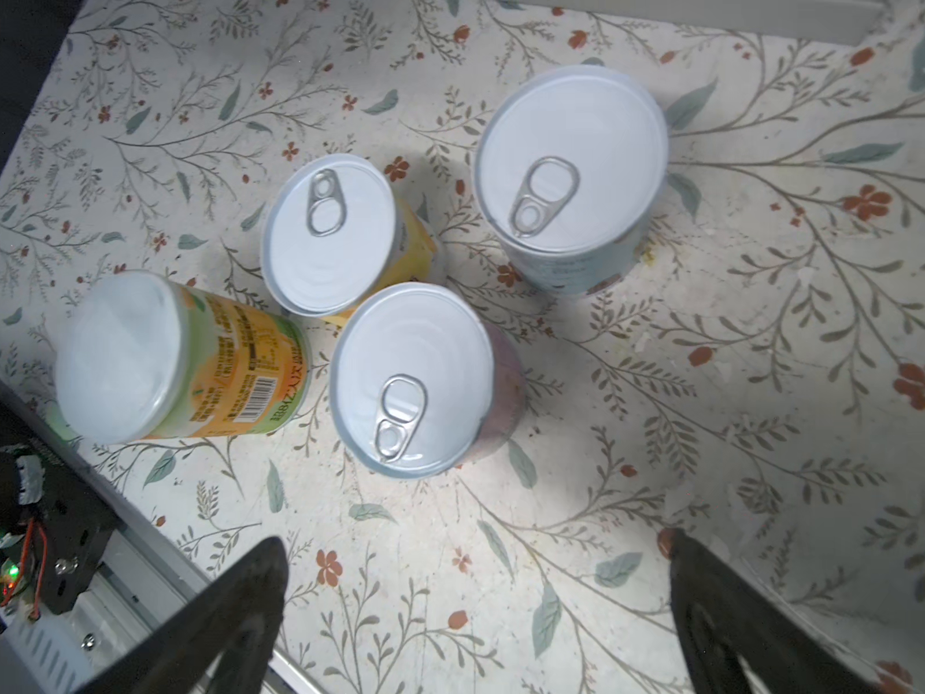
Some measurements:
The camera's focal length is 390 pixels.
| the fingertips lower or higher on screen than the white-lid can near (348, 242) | lower |
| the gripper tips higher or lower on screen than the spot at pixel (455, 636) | higher |
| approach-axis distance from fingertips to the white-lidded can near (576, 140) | 10.9 centimetres |
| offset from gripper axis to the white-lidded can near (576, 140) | 4.0 centimetres to the right, 8.4 centimetres up |
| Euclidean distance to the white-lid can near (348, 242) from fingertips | 14.0 centimetres |
